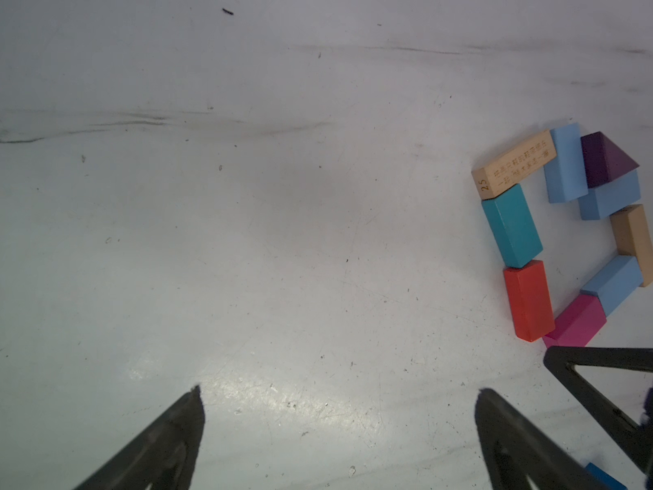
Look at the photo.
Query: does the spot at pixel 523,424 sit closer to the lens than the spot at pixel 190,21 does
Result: yes
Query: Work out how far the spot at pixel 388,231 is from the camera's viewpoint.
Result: Looks like 20.7 centimetres.
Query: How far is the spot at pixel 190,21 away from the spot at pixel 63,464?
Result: I get 25.4 centimetres.
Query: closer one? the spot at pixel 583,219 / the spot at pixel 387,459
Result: I'd say the spot at pixel 387,459.
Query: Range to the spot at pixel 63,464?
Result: Roughly 15.9 centimetres from the viewpoint.
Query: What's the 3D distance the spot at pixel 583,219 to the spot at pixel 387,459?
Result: My estimate is 27.1 centimetres.
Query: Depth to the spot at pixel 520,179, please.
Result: I'd say 22.3 centimetres.
